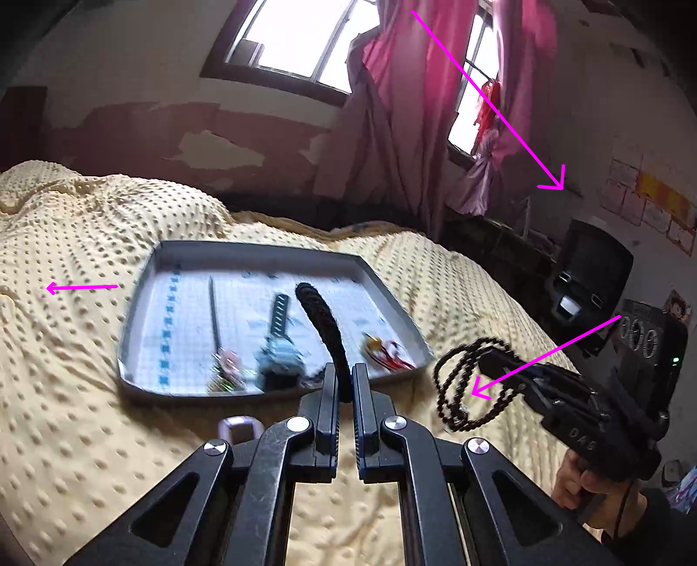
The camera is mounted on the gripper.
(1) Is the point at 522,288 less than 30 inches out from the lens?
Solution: No
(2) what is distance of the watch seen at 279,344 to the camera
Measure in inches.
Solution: Roughly 9.1 inches from the viewpoint.
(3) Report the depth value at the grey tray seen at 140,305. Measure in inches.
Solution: Roughly 9.4 inches from the viewpoint.
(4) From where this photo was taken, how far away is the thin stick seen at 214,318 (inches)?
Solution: It's 11.4 inches away.
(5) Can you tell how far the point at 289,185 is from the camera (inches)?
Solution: Looks like 41.9 inches.
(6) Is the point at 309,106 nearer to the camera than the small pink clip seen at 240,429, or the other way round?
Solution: The small pink clip seen at 240,429 sits closer.
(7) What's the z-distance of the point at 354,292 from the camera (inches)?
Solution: 17.3 inches from the camera.
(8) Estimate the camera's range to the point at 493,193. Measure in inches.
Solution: Estimated at 51.6 inches.
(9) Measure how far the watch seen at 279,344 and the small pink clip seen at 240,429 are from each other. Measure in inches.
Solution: Straight line: 3.2 inches.
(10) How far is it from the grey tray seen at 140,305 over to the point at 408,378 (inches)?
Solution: Estimated: 13.0 inches.
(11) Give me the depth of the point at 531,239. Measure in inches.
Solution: 57.2 inches or so.
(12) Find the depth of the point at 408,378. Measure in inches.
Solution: Depth: 12.4 inches.
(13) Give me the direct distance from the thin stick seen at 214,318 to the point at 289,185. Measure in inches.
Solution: roughly 37.1 inches
